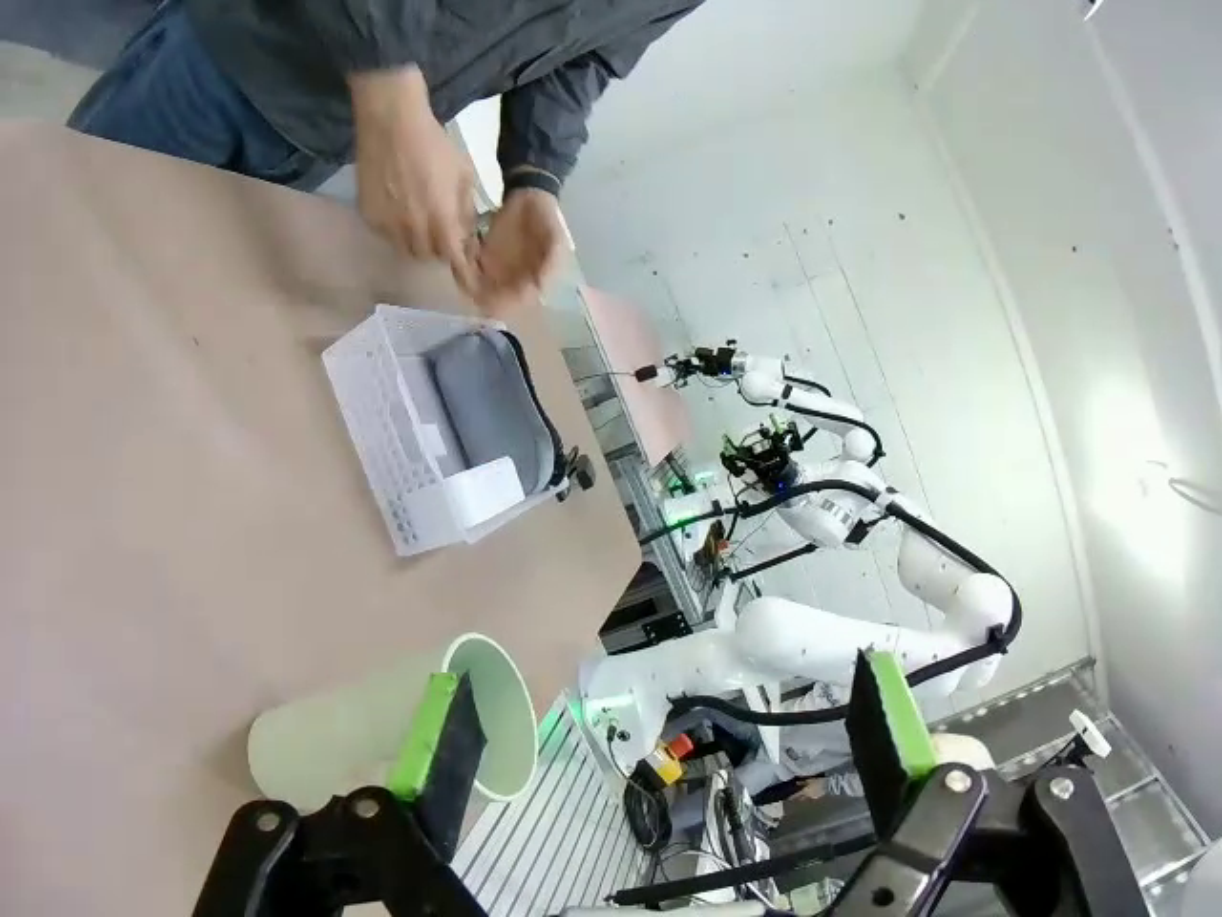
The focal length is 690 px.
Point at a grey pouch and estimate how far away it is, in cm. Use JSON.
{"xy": [482, 373], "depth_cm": 73.0}
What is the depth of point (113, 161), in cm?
37.3
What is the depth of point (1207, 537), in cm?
173.4
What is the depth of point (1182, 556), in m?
1.946
